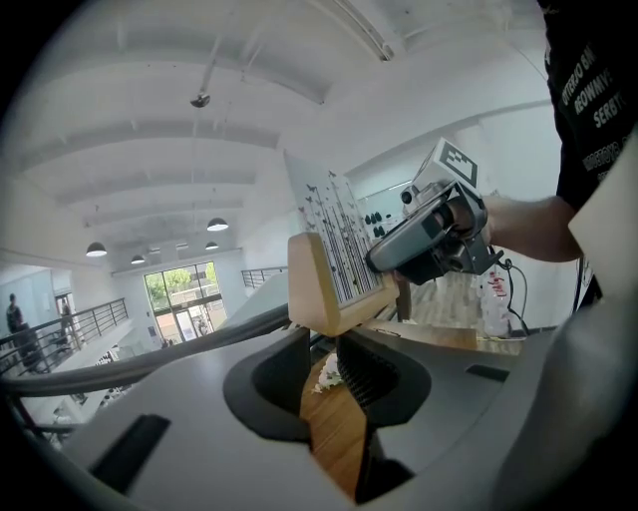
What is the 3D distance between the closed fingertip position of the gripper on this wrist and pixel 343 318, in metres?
0.020

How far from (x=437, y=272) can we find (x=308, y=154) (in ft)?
9.488

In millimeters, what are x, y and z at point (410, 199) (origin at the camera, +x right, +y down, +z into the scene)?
(121, -75, 182)

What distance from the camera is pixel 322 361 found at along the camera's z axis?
59.8 centimetres

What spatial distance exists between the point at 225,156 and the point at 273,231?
7.219 feet

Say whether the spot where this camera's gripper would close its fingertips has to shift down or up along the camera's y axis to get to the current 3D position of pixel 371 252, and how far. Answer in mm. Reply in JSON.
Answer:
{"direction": "up", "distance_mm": 56}

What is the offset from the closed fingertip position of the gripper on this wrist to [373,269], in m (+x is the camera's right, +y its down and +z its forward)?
(0.040, -0.039, 0.026)

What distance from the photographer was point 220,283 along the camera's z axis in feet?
17.800

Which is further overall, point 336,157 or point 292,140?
point 292,140

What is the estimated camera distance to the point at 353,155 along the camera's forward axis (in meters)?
1.841

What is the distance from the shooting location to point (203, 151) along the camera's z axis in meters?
2.356

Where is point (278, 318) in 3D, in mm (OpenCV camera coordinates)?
(-175, 265, 581)

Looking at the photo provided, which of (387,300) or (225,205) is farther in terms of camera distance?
(225,205)

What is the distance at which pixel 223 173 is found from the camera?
3393 mm

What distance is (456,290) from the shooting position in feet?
7.404

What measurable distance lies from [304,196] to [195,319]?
316.65 inches

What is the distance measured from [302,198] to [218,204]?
229.08 inches

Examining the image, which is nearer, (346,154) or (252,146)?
(346,154)

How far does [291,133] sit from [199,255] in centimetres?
545.0

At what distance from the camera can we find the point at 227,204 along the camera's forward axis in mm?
4663

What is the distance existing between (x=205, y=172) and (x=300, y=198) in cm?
463.1

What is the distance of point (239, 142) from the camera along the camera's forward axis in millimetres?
2392

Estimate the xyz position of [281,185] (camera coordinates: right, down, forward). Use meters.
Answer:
(-0.896, -1.567, 3.180)

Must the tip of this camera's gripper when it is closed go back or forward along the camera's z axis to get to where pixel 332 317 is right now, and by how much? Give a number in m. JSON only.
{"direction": "back", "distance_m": 0.020}

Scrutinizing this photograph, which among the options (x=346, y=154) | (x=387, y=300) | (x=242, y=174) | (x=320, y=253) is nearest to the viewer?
(x=320, y=253)

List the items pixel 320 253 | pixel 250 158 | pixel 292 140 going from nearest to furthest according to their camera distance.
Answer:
pixel 320 253 < pixel 292 140 < pixel 250 158

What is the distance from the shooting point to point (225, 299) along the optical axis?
18.116 ft
